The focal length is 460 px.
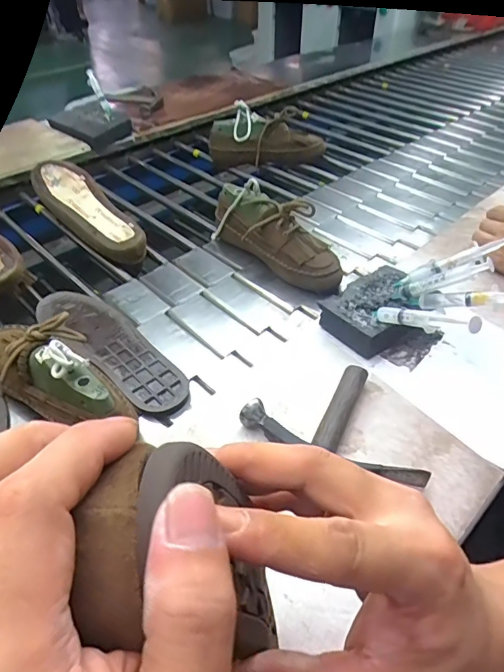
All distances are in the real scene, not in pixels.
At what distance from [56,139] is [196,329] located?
0.68 meters

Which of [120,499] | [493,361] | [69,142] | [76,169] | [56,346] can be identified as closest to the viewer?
[120,499]

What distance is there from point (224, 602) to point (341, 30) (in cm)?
264.9

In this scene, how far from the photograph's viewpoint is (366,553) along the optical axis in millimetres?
160

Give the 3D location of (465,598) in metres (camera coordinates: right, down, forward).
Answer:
(0.082, 0.101, 0.178)

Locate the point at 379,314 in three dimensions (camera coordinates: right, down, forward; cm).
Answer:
(14.0, -2.4, 51.3)

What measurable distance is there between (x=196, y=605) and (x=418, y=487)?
0.34 m

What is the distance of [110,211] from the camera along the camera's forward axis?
0.78 metres

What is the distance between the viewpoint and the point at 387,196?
92.1cm

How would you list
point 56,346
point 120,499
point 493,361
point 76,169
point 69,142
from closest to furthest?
point 120,499 → point 56,346 → point 493,361 → point 76,169 → point 69,142

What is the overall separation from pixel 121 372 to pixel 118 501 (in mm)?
448

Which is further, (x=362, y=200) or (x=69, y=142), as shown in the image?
(x=69, y=142)

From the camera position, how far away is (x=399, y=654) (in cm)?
17.5

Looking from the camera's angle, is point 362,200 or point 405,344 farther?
point 362,200

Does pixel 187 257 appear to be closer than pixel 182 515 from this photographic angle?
No

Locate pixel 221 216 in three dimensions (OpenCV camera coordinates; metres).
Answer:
(-0.051, -0.201, 0.780)

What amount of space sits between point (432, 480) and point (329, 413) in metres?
0.11

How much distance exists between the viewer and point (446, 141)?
1164 mm

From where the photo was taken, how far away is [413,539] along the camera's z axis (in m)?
0.17

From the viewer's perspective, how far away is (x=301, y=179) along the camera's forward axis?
988 millimetres

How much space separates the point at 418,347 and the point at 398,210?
0.45m

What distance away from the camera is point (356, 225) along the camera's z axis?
0.83m

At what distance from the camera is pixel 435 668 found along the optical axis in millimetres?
174
